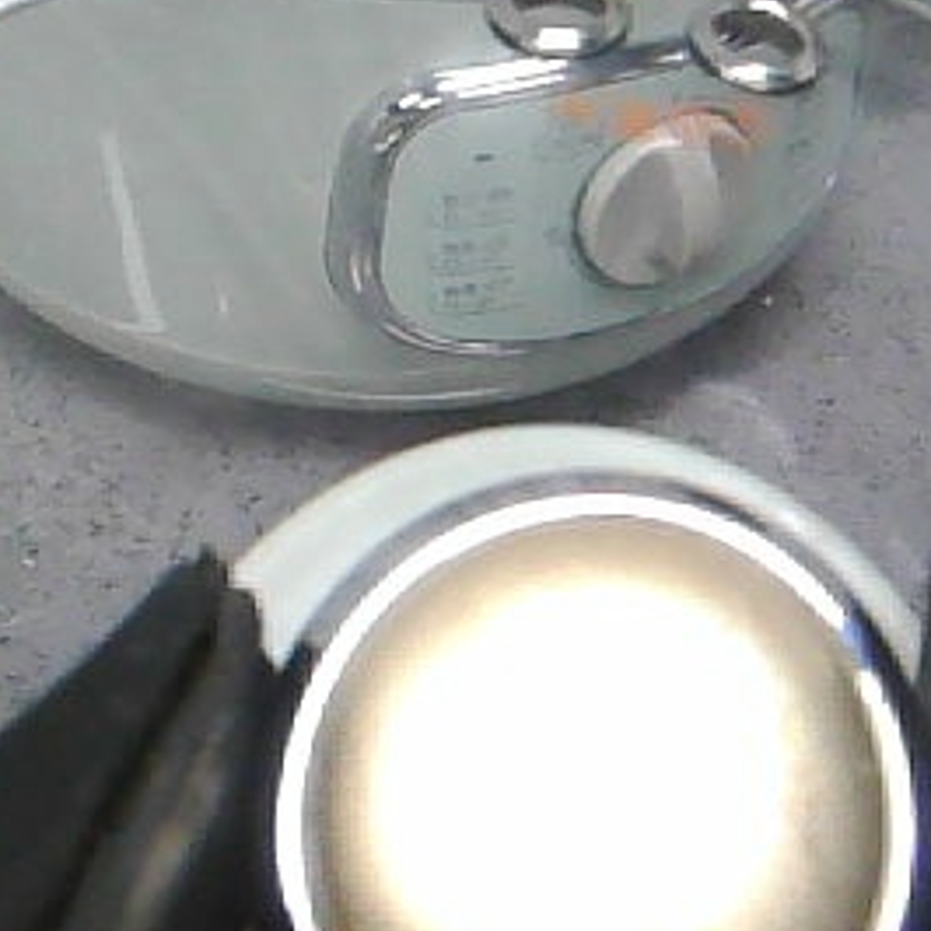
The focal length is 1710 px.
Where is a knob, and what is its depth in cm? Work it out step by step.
Location: (663, 204)
Edge pixels: (590, 257), (746, 140)
Apparent size = sqrt((746 - 590)^2 + (257 - 140)^2) = 195 px
Actual size ≈ 3.9 cm
Depth = focal length * actual size / apparent size = 1710 * 3.9 / 195 = 34.2 cm
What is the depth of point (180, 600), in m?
0.108
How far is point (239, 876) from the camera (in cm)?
10.3
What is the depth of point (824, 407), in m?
0.422
